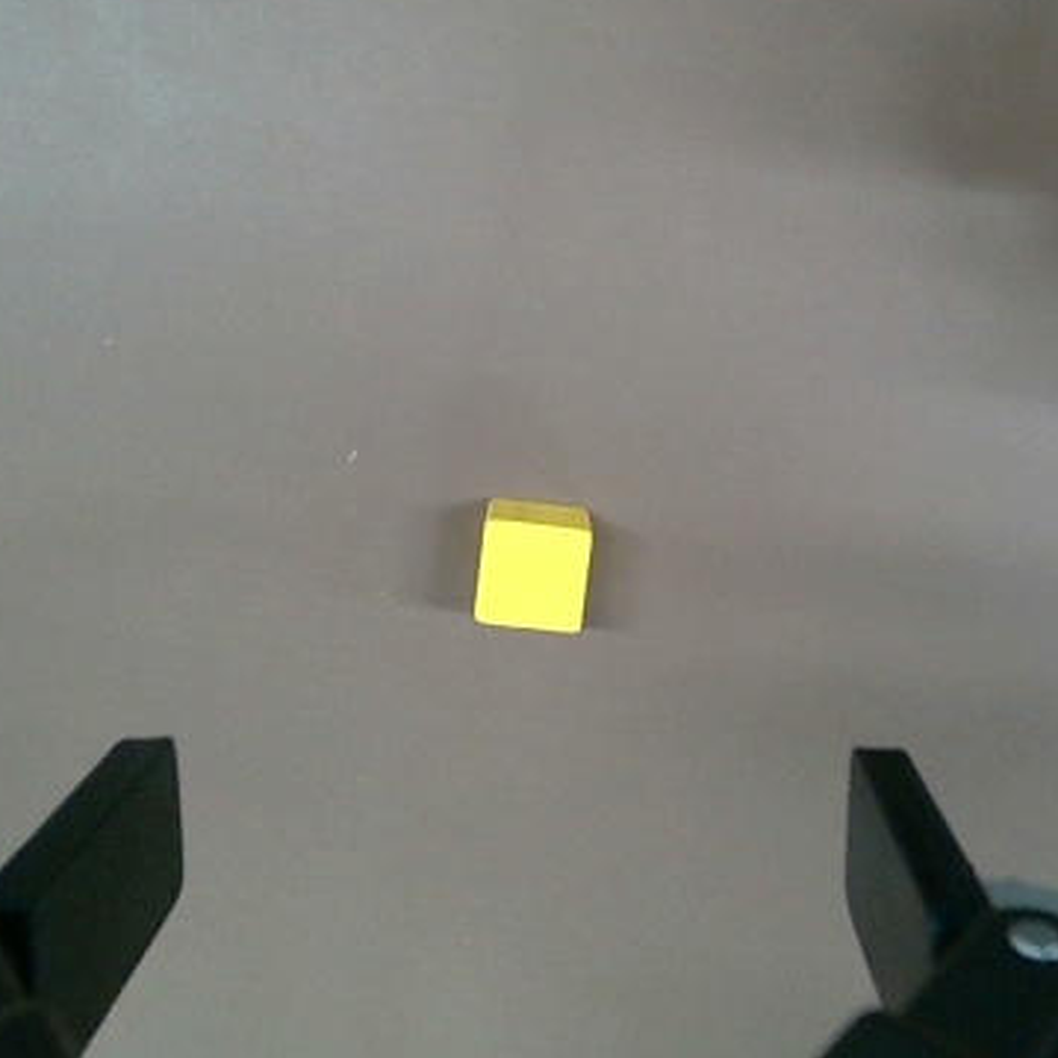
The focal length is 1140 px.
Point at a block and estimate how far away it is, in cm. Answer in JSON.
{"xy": [531, 567], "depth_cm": 52.6}
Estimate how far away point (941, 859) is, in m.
0.12
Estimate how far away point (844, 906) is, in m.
0.60
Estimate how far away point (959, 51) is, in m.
0.56
